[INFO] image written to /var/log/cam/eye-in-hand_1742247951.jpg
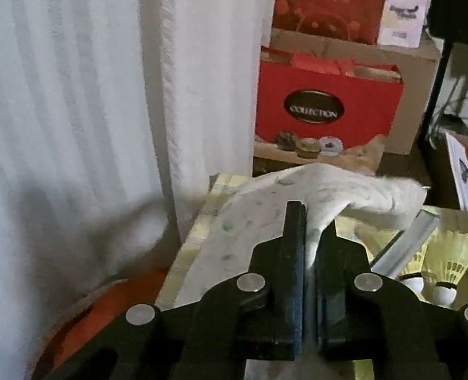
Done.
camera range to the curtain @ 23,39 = 26.7 centimeters
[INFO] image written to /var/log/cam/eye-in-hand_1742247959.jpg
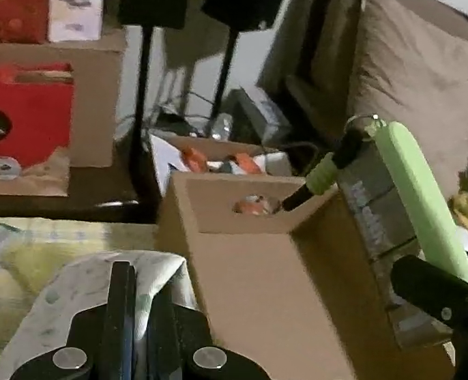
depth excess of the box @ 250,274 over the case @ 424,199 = 31.8 centimeters
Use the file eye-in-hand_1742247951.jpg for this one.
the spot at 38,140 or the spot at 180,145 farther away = the spot at 180,145
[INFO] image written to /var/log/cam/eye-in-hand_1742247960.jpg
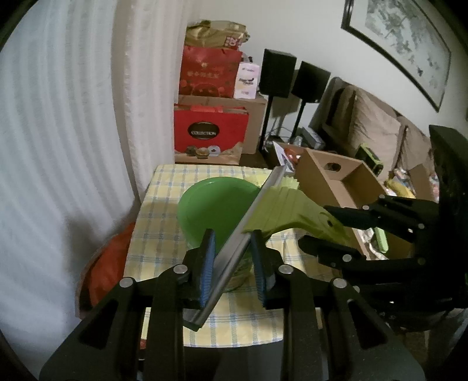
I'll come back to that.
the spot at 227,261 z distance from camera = 10.6 centimeters
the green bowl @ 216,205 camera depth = 18.6 centimeters
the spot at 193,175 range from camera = 43.0 centimeters
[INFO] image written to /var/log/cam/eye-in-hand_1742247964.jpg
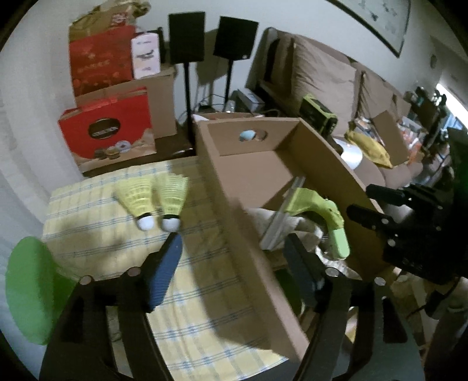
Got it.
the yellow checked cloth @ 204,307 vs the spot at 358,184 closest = the yellow checked cloth @ 204,307
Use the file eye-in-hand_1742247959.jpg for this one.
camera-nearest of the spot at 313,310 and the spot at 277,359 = the spot at 277,359
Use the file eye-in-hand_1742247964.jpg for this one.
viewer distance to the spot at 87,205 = 26.0 centimeters
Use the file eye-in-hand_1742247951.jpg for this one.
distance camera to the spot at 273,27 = 67.6 centimeters
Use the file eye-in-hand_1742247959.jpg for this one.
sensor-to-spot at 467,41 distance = 114.0 centimeters
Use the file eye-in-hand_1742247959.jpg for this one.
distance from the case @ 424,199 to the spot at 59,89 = 60.2 centimeters
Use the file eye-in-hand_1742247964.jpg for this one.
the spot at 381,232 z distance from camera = 11.2 centimeters
